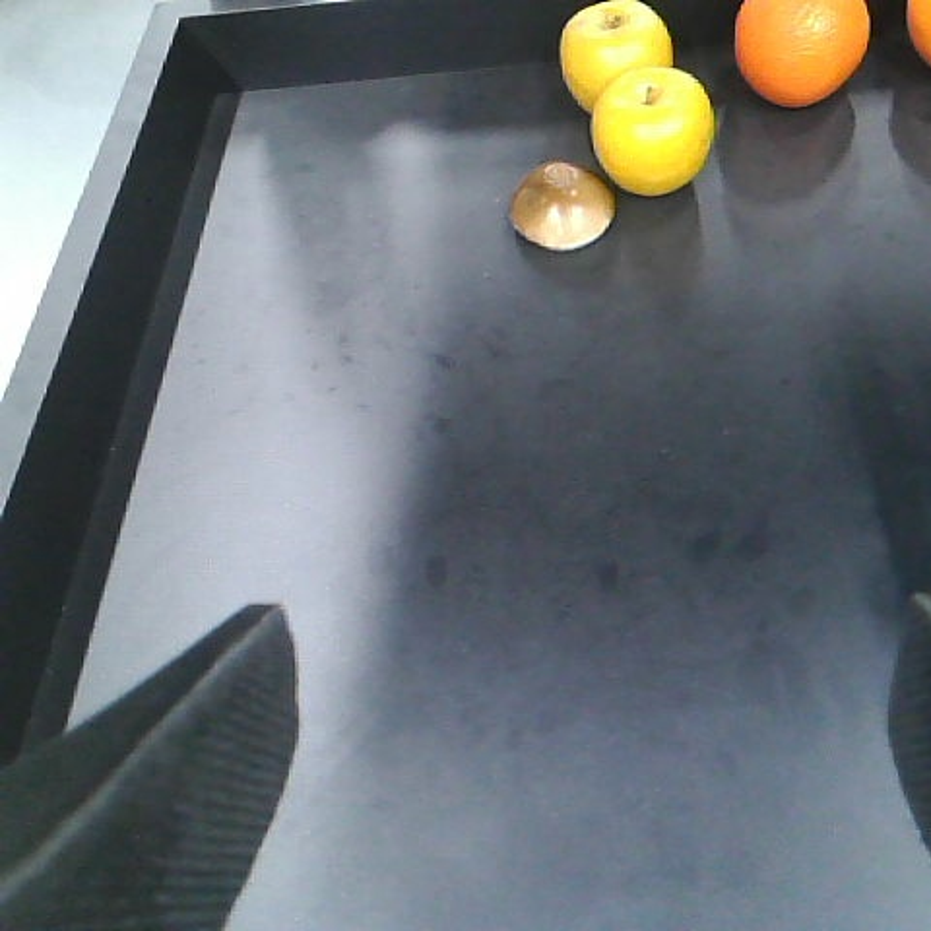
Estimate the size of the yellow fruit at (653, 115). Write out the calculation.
Actual size ≈ 7.9 cm
Edges: (653, 68), (653, 194)
Size in the image = 194 - 68 = 126 px
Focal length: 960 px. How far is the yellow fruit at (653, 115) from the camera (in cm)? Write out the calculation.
Depth = focal length · actual size / size in the image = 960 · 7.9 / 126 = 60.2 cm
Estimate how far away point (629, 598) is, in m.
0.49
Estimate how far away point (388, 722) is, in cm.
45.9
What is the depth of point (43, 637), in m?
0.49
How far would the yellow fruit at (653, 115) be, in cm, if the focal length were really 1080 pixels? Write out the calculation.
Depth = focal length · actual size / size in the image = 1080 · 7.9 / 126 = 67.7 cm
